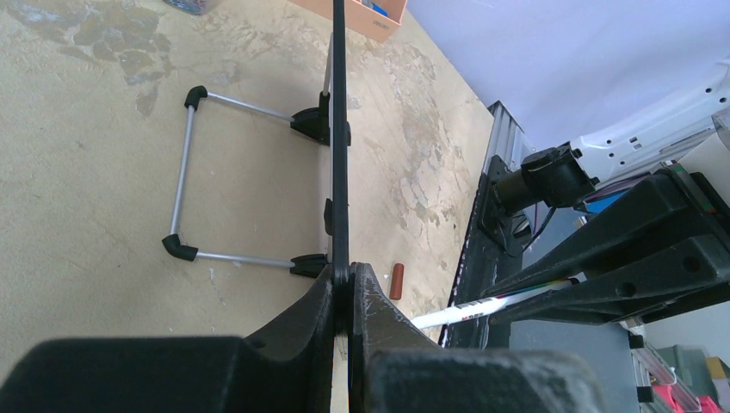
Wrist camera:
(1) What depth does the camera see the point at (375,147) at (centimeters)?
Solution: 47.7 cm, roughly.
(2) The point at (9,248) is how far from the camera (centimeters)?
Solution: That's 21.4 cm.
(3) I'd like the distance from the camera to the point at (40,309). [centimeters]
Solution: About 21.3 cm from the camera.
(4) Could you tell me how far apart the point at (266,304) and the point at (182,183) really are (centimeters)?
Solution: Somewhere around 11.8 cm.
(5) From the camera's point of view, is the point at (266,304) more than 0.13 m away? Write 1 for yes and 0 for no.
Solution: 1
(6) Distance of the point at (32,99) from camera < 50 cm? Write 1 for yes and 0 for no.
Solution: 1
